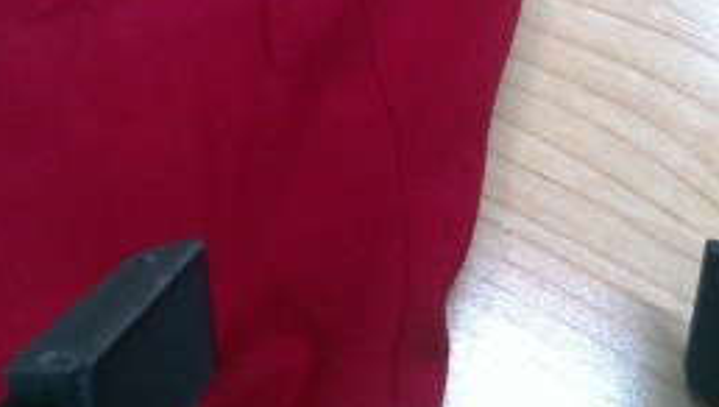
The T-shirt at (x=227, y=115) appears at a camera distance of 4.8 in.
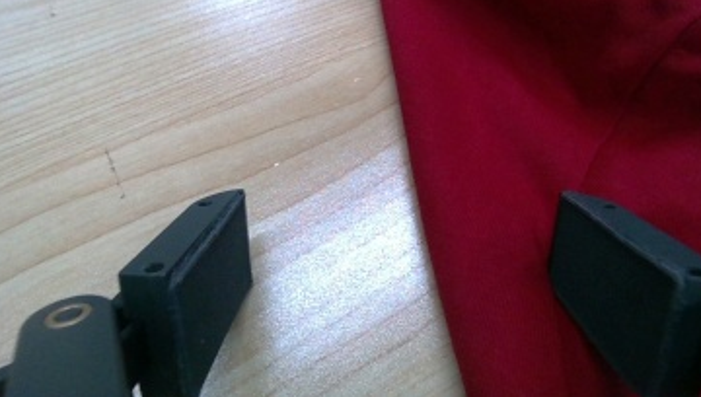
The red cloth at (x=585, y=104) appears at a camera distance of 4.8 in.
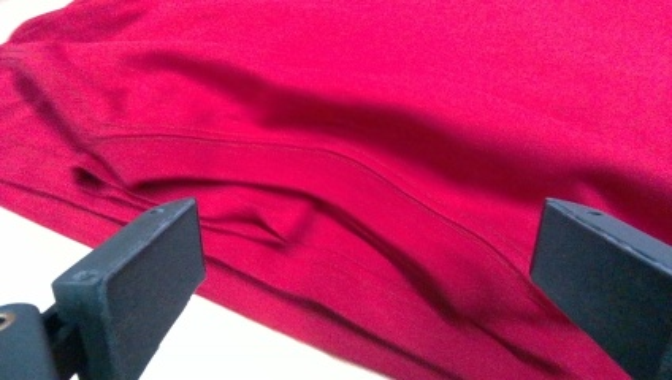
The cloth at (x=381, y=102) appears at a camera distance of 6.8 in.
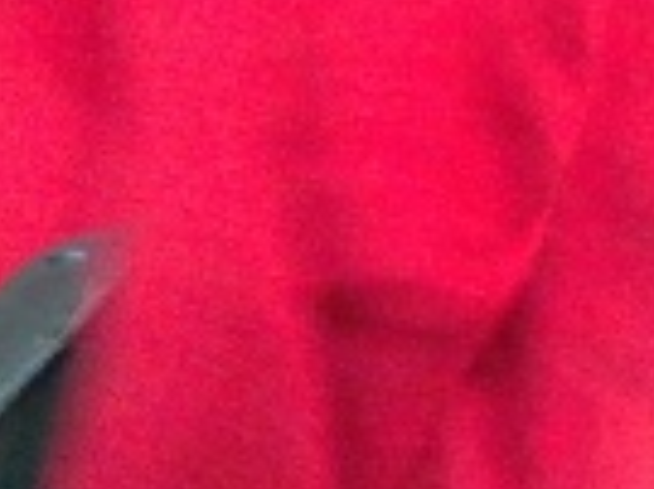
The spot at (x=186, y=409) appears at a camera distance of 3.6 in.
